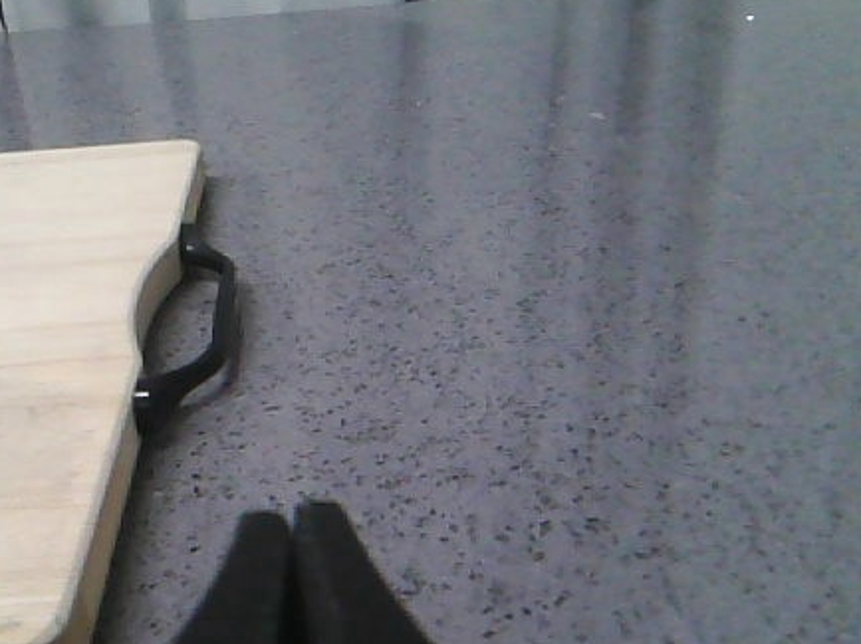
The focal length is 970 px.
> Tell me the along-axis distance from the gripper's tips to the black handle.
135 mm
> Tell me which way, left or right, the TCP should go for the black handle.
Left
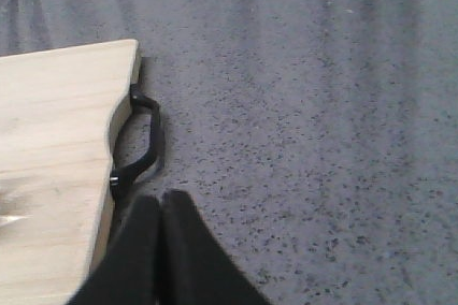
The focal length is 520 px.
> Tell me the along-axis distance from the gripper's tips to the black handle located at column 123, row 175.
134 mm
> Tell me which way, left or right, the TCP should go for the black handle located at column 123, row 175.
Left
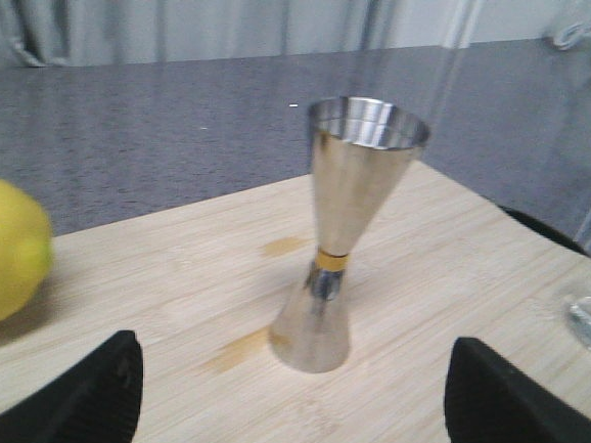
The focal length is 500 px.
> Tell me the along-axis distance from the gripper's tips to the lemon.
94 mm
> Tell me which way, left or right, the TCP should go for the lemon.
Left
